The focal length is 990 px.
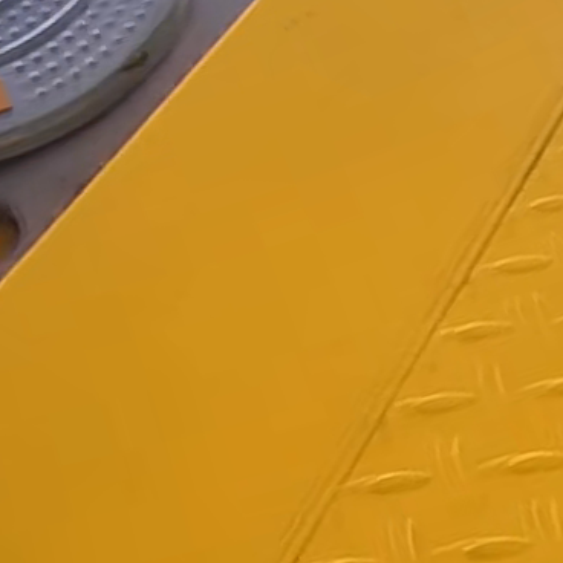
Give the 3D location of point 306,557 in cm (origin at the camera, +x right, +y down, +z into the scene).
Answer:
(0.8, 10.6, 41.0)

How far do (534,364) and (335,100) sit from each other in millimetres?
175

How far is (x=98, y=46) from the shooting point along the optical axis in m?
0.514

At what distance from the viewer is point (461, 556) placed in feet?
1.371

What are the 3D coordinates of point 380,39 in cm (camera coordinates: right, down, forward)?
(5.5, -13.6, 55.4)

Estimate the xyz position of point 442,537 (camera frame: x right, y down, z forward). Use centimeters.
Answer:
(6.1, 9.9, 42.0)

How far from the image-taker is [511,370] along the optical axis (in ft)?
1.508

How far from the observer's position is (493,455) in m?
0.441

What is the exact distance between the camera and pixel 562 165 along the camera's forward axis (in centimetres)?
51.9

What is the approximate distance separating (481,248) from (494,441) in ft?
0.305

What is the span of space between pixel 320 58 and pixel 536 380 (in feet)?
0.667

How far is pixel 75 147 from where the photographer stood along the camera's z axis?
505 mm

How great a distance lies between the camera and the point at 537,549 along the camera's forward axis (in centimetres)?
42.4

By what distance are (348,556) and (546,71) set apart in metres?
0.286

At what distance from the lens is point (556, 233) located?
499 mm

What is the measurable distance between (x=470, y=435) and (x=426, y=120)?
0.181 meters

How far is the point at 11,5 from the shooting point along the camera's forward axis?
20.38 inches
